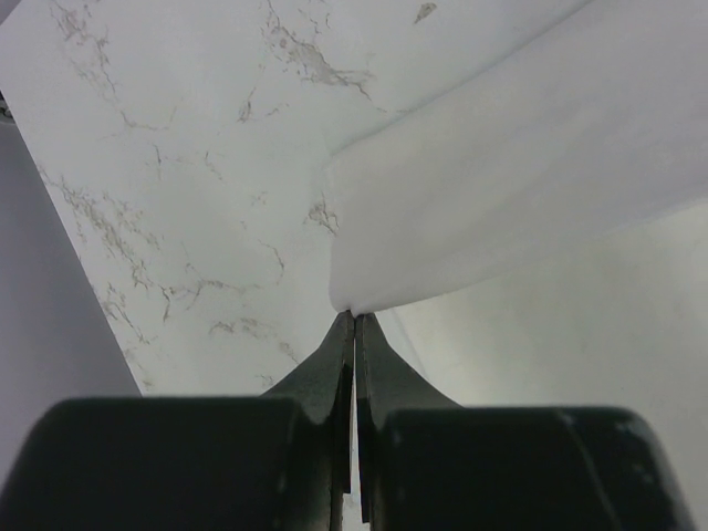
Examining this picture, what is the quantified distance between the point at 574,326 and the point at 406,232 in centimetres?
9.4

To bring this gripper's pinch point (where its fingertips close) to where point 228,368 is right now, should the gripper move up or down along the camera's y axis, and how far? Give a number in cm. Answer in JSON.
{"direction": "down", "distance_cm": 4.8}

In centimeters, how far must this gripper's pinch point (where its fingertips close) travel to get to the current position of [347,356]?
4.6

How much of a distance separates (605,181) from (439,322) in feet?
0.338

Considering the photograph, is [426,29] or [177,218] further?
[177,218]

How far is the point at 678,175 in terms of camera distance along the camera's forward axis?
0.610 ft

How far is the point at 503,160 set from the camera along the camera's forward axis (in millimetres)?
208

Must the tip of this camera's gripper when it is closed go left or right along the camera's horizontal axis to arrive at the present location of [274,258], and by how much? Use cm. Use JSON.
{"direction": "left", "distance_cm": 4.9}

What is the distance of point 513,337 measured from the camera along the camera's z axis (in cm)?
21.5

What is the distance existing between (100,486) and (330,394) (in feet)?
0.172

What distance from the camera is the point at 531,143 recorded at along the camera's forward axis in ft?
0.663

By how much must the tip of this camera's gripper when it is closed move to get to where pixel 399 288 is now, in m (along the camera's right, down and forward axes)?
(0.023, -0.007, 0.087)

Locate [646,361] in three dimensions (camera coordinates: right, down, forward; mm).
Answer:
(130, 43, 195)

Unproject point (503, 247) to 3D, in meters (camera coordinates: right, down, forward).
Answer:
(0.072, -0.010, 0.217)

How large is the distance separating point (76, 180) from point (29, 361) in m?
0.135

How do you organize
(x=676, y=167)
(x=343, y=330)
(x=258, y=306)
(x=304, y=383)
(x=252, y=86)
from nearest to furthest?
1. (x=304, y=383)
2. (x=343, y=330)
3. (x=676, y=167)
4. (x=252, y=86)
5. (x=258, y=306)

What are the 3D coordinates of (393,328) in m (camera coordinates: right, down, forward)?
(0.018, 0.033, 0.237)

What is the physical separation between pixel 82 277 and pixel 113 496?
400mm

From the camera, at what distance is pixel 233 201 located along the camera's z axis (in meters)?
0.261

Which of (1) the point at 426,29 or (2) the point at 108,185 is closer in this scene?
(1) the point at 426,29

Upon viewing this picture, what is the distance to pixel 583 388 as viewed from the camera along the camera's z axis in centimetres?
20.7

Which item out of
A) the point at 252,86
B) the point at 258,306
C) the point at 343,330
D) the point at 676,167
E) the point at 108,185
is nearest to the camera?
the point at 343,330

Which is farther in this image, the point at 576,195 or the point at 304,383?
the point at 576,195

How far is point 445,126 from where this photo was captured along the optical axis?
213 mm

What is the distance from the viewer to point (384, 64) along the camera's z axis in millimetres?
216

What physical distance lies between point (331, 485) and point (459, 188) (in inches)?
7.18

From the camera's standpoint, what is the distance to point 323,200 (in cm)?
24.0
